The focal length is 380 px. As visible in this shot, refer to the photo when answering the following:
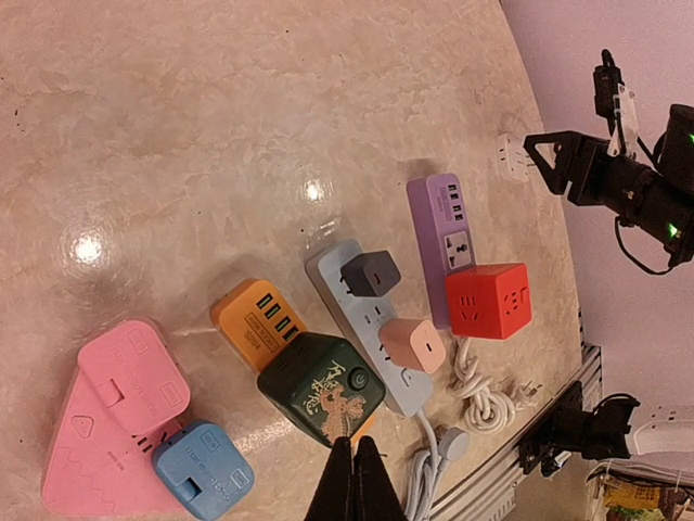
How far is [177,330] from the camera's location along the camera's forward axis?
26.1 cm

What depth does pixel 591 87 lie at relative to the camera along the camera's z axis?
0.532 meters

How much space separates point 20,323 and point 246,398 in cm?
18.5

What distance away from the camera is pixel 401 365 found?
31.8 cm

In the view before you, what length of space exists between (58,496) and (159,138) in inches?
10.45

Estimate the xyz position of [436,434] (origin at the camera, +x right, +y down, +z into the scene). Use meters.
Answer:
(0.098, 0.192, 0.388)

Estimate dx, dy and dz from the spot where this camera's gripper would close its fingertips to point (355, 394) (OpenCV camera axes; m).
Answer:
(0.003, 0.032, 0.136)

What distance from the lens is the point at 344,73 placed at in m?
0.353

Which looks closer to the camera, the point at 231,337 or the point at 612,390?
the point at 231,337

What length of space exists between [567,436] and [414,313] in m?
0.358

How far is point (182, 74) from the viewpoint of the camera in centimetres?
26.9

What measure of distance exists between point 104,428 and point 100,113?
22.4 centimetres

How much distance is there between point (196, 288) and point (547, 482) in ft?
2.081

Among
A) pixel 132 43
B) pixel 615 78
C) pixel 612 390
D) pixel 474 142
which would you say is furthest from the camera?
pixel 612 390

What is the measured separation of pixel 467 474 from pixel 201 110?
497 millimetres

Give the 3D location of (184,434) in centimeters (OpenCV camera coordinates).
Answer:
(-10.7, 11.3, 21.8)

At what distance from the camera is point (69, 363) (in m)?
0.215

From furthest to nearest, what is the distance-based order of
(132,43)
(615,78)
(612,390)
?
1. (612,390)
2. (615,78)
3. (132,43)

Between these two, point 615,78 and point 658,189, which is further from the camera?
point 615,78

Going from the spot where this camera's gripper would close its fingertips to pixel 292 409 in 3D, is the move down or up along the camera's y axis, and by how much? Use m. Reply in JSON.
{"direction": "down", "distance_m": 0.036}

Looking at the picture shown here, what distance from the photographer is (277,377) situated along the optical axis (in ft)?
0.767

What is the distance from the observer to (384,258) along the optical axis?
0.945ft

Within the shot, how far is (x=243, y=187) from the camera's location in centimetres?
29.5

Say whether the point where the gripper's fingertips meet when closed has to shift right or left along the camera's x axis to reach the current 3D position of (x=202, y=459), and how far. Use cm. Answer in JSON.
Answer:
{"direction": "left", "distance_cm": 9.8}

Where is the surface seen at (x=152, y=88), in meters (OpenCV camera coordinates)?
(-0.155, -0.137, 0.256)

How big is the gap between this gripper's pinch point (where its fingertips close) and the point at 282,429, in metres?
0.230

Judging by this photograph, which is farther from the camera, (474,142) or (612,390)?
(612,390)
